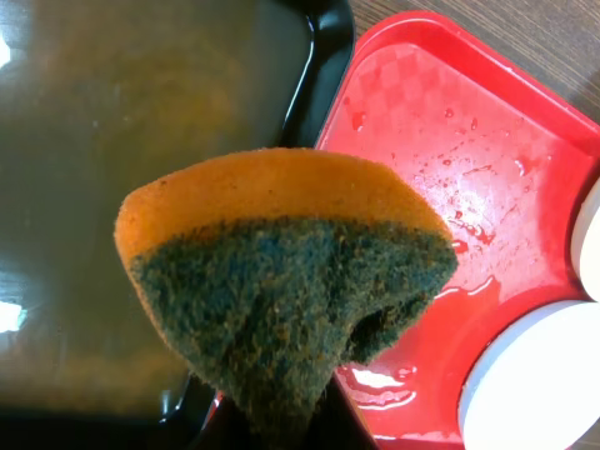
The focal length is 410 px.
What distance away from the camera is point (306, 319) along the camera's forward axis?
6.7cm

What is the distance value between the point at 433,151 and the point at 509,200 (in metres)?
0.080

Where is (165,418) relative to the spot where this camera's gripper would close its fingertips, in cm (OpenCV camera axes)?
(-8.1, 8.8, 15.7)

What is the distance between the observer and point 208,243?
0.207ft

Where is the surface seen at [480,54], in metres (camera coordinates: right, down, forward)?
(0.102, -0.096, 0.230)

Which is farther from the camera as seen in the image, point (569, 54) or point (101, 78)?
point (569, 54)

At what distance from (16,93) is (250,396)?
179 millimetres

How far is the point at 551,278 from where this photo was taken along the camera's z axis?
339mm

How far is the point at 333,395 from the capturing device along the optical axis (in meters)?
0.069

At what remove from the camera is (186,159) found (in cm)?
20.7

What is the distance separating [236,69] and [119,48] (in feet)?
0.178

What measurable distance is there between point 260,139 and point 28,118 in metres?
0.108

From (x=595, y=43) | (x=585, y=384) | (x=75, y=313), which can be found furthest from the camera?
(x=585, y=384)

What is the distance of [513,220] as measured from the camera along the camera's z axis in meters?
0.301

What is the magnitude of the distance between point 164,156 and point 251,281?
0.516 ft

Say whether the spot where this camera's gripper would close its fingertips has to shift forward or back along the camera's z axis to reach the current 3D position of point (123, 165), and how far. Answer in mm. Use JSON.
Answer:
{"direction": "forward", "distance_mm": 103}

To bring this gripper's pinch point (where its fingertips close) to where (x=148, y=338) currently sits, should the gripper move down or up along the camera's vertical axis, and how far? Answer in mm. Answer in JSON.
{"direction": "down", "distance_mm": 32}

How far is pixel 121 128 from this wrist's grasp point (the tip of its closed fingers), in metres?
0.150

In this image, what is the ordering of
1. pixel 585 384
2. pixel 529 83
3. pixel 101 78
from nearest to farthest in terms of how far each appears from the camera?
1. pixel 101 78
2. pixel 529 83
3. pixel 585 384

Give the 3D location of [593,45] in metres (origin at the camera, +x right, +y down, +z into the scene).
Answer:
(0.198, -0.121, 0.277)

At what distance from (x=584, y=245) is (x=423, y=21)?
0.222 m

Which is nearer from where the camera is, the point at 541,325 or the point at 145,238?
the point at 145,238

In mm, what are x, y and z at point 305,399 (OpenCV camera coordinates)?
(1, 29, 68)

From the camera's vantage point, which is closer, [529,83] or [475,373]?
[529,83]

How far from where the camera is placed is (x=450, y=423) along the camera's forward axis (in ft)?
1.181

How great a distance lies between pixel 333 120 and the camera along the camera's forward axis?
0.753 feet

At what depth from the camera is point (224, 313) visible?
6.6 centimetres
